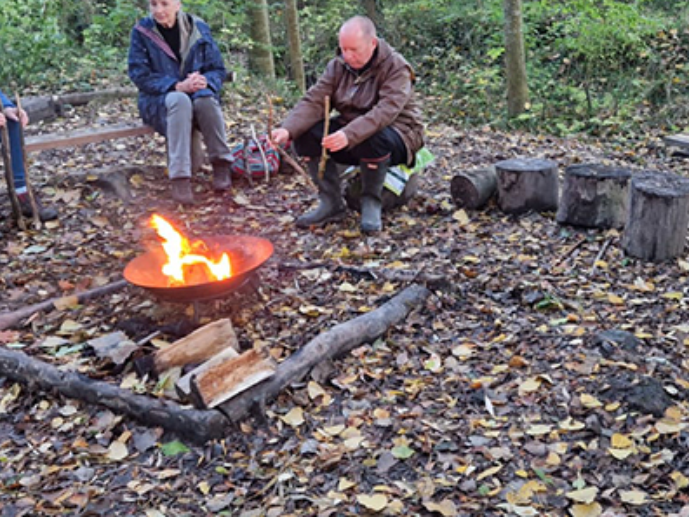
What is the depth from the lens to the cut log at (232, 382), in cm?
307.0
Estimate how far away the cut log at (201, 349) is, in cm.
341.6
